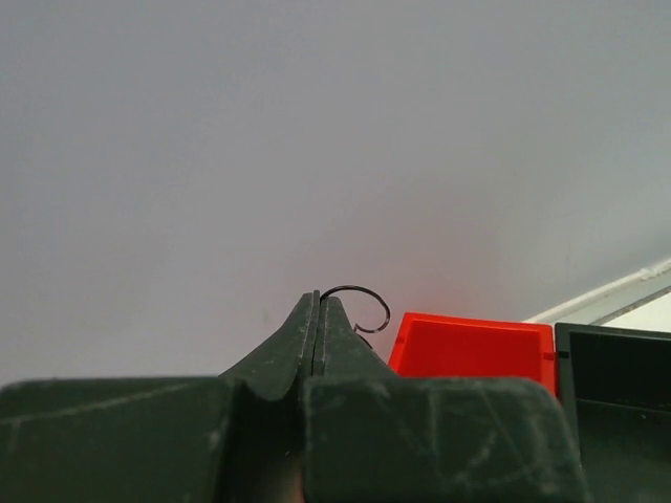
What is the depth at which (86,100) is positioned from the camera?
230mm

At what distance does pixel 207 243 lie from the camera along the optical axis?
0.954 ft

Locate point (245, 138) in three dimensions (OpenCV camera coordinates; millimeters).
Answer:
(-60, -77, 267)

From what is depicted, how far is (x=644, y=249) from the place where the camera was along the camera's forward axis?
451 mm

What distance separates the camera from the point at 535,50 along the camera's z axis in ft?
0.995

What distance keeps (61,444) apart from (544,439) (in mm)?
37

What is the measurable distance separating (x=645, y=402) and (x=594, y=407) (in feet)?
0.118

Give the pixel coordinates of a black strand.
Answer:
[386, 308]

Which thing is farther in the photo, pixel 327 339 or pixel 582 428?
pixel 582 428

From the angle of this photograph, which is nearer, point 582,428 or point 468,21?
point 468,21

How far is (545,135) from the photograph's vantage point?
0.341m

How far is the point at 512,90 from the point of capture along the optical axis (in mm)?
312

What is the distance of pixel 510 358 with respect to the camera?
1.087 ft

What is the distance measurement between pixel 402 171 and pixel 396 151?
0.055ft

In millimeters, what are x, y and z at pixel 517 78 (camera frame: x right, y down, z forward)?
(136, -136, 309)

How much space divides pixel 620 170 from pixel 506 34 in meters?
0.191

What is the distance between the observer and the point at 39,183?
0.241m

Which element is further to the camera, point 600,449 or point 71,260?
point 600,449
